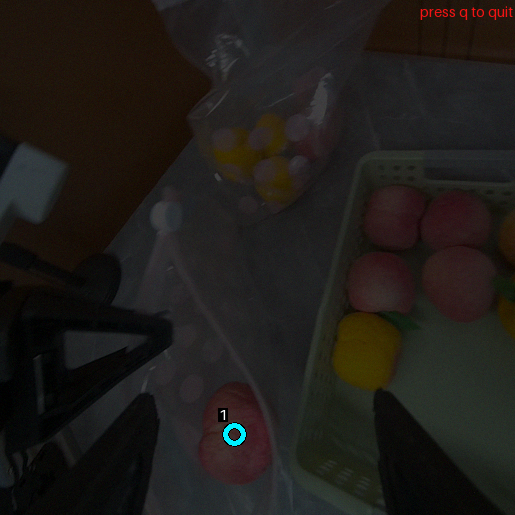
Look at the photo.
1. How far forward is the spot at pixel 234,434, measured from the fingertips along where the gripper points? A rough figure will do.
7 centimeters.
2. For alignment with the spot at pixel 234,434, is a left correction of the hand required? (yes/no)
Yes.
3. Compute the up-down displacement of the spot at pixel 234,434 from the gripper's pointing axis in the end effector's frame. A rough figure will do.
Down by 12 centimeters.
